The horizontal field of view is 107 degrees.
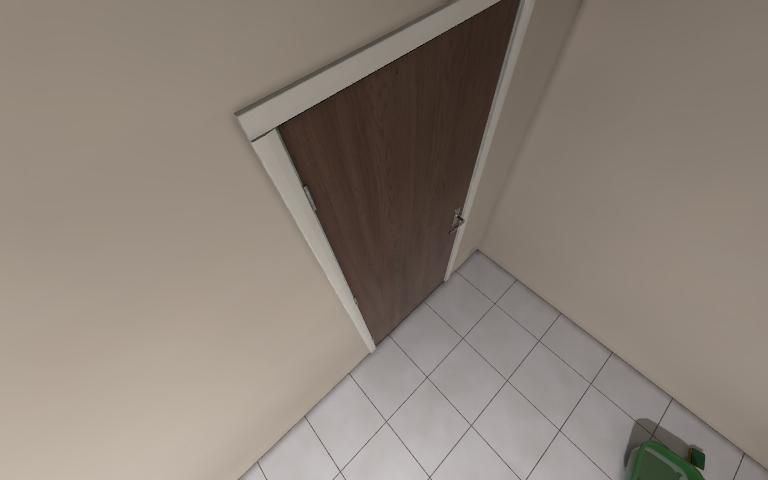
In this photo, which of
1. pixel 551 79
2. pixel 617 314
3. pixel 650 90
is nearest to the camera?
pixel 650 90

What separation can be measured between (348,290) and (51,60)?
98.6 cm

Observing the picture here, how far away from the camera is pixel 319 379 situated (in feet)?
5.666

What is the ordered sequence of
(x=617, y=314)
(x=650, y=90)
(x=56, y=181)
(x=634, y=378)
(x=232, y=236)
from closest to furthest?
(x=56, y=181) → (x=232, y=236) → (x=650, y=90) → (x=617, y=314) → (x=634, y=378)

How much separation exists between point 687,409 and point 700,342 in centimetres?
73.9

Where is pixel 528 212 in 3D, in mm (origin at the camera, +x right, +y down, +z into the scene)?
(947, -180, 1880)

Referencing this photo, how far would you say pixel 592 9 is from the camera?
1.045 metres

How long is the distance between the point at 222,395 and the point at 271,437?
3.388ft

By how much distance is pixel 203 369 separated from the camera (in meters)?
0.844

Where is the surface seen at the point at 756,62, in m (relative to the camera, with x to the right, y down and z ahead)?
(1.100, -0.524, 0.847)

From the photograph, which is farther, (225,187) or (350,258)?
(350,258)

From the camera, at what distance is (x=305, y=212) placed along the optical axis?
0.707 m

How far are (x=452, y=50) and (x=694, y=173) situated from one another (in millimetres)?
1121

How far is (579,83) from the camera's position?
1218 millimetres

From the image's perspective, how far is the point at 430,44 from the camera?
66.9 centimetres

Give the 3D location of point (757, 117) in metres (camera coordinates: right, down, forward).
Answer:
(1.184, -0.388, 0.910)

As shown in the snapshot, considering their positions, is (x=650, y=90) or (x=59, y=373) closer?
(x=59, y=373)

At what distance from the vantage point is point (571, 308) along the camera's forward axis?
214.5 centimetres

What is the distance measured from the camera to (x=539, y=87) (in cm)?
127.3

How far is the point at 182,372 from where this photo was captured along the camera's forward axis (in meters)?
0.785

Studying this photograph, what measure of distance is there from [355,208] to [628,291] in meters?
1.757

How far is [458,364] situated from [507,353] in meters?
0.377
